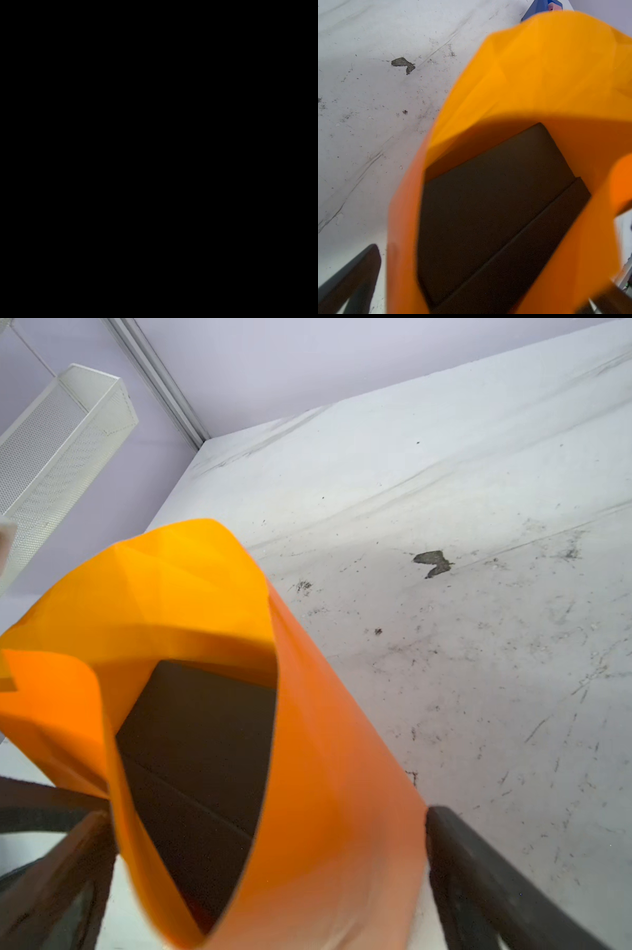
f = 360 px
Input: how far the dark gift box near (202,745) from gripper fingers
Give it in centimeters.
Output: 7.5 cm
